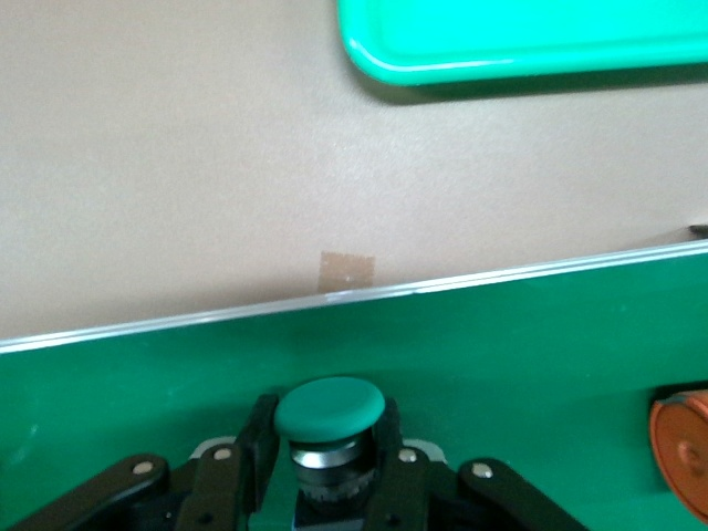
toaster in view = nope
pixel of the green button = [330, 413]
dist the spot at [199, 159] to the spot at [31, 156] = 91 mm
